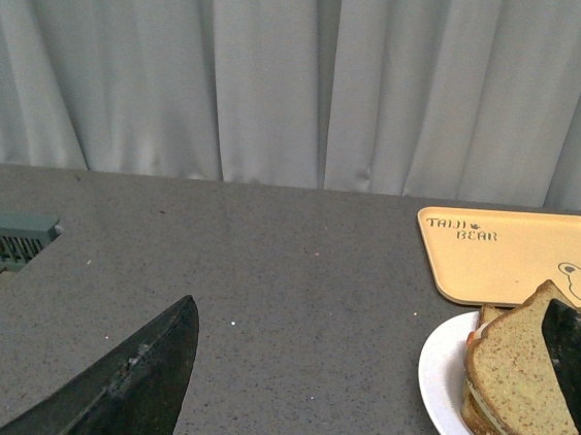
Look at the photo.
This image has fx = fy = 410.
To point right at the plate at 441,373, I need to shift 9.7 centimeters right and 24.0 centimeters down.
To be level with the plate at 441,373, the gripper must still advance 19.5 centimeters.
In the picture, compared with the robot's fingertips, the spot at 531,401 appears lower.
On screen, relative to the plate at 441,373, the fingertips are higher.
